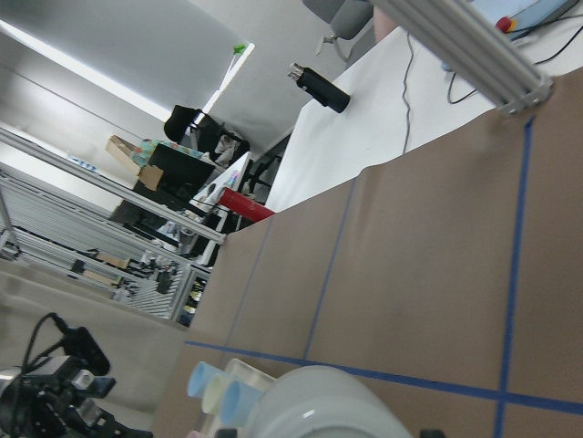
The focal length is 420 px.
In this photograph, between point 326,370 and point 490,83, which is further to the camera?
point 490,83

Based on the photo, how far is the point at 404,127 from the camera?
3.410ft

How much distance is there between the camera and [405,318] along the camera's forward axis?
1.959 ft

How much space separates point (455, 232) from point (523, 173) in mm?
115

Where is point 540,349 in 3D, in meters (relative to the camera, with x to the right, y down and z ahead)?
(0.247, 0.131, 0.419)

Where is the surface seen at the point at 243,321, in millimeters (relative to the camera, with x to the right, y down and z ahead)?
(-126, 267, 1084)

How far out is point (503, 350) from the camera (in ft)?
1.480

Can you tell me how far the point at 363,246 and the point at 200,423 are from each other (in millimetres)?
622

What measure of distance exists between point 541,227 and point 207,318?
1082mm

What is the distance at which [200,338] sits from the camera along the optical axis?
4.320ft

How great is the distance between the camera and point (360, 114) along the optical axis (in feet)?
4.276

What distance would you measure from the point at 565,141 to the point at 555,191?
2.60 inches

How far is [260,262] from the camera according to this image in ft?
3.844

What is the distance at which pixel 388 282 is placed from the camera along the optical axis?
66.5 centimetres

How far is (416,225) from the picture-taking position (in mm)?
668

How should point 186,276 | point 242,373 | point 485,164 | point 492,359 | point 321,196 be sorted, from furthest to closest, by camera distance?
point 186,276, point 321,196, point 242,373, point 485,164, point 492,359

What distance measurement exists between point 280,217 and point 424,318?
67.8 centimetres

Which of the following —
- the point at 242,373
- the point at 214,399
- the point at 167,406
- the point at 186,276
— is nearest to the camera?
the point at 214,399

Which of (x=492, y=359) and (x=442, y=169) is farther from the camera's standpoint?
(x=442, y=169)

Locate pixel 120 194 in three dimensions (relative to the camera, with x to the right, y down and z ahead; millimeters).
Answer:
(-581, -77, 1424)

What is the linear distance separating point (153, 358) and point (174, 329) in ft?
0.491

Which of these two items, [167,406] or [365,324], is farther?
[167,406]

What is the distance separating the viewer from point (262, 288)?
107.7 cm
